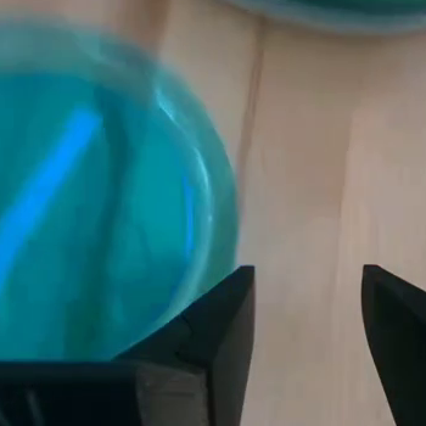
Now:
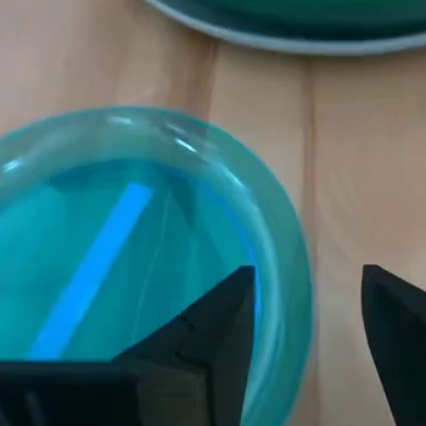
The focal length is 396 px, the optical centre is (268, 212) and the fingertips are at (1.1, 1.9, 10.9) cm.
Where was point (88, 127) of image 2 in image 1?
[31, 36]
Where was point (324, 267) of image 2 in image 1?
[246, 218]
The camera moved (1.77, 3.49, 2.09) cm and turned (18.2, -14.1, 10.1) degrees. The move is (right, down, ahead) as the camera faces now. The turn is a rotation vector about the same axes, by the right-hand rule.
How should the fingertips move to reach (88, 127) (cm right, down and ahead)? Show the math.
In image 1: (31, 36)
Lens distortion: small
Corrected for the turn = (31, 36) rotated by (-18.2, 14.1, -10.1) degrees = (147, 211)
Disparity in y = 211 − 127 = 84 px
Pixels from centre = 211 − 212 = -1 px
Depth = (focal length × move down − pixels from centre × move ahead) / disparity = (396 × 3.49 − (-1) × 2.09) / 84 = (1382.04 − (-2.09)) / 84 = 1384.13 / 84 = 16.5 cm
Right of the camera = (x − centre x) × depth / focal length = (88 − 268) × 16.5 / 396 = -7.5 cm
Down from the camera = (y − centre y) × depth / focal length = (127 − 212) × 16.5 / 396 = -3.5 cm
From the fingertips = (right, down, depth) − fingertips = (-7.5, -3.5, 16.5) − (1.1, 1.9, 10.9) = (-8.6, -5.4, 5.6) cm
Between the fingers? no
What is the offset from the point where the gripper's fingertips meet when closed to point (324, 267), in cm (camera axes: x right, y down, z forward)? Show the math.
In image 1: (246, 218)
Lens distortion: small
Corrected for the turn = (246, 218) rotated by (-18.2, 14.1, -10.1) degrees = (360, 345)
Disparity in y = 345 − 267 = 78 px
Pixels from centre = 345 − 212 = 133 px
Depth = (focal length × move down − pixels from centre × move ahead) / disparity = (396 × 3.49 − 133 × 2.09) / 78 = (1382.04 − 277.97) / 78 = 1104.07 / 78 = 14.2 cm
Right of the camera = (x − centre x) × depth / focal length = (324 − 268) × 14.2 / 396 = 2.0 cm
Down from the camera = (y − centre y) × depth / focal length = (267 − 212) × 14.2 / 396 = 2.0 cm
From the fingertips = (right, down, depth) − fingertips = (2.0, 2.0, 14.2) − (1.1, 1.9, 10.9) = (0.9, 0.1, 3.3) cm
Between the fingers? no
